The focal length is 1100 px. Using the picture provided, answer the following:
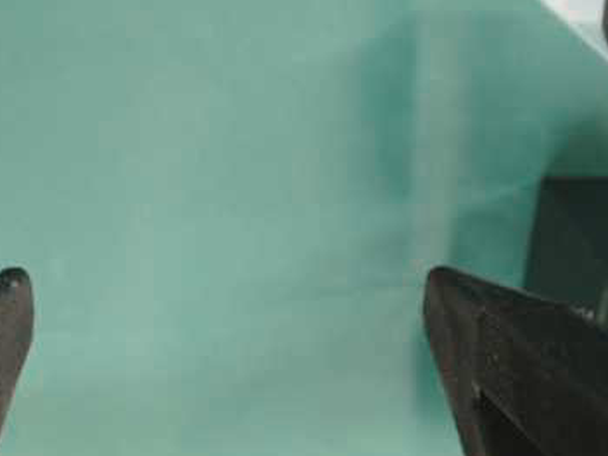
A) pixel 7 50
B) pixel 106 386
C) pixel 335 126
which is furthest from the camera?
pixel 106 386

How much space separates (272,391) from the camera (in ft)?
1.469

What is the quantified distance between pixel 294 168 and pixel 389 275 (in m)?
0.061

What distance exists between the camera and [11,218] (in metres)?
0.393

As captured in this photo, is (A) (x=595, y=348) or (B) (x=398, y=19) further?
(B) (x=398, y=19)

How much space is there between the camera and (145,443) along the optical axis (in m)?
0.449

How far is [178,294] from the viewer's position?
420mm

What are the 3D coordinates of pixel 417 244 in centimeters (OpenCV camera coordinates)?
(4.3, 0.6, 42.8)

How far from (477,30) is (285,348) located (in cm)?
14.3

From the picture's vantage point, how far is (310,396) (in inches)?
17.79

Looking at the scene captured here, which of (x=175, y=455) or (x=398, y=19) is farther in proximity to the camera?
(x=175, y=455)

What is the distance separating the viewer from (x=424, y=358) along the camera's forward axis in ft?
1.486

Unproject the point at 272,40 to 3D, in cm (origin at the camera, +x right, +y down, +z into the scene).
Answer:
(-1.1, -6.5, 38.1)

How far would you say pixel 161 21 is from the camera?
0.371 metres

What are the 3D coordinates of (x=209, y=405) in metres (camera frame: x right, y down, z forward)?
(-0.038, 0.072, 0.446)

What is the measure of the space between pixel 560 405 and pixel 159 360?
1.089 ft

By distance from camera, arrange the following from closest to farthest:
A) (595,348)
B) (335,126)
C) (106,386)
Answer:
(595,348)
(335,126)
(106,386)

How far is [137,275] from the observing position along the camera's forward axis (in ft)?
1.355

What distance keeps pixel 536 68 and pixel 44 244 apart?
0.190 meters

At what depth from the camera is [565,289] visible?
405mm

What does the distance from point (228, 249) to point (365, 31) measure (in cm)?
9.5

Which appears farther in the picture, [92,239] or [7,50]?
[92,239]

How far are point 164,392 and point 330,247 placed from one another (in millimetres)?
90
